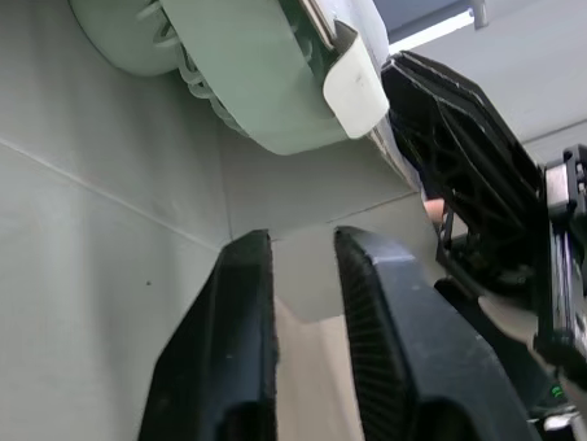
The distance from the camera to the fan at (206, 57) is 127 millimeters.
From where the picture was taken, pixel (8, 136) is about 120 millimeters away.
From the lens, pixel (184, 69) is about 144 millimeters away.
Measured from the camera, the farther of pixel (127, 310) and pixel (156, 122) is pixel (156, 122).
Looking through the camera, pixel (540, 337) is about 152 millimeters away.
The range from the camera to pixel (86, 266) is 130 millimeters.
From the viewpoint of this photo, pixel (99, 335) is 126 millimeters away.
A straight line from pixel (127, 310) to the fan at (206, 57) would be 71 millimeters long.
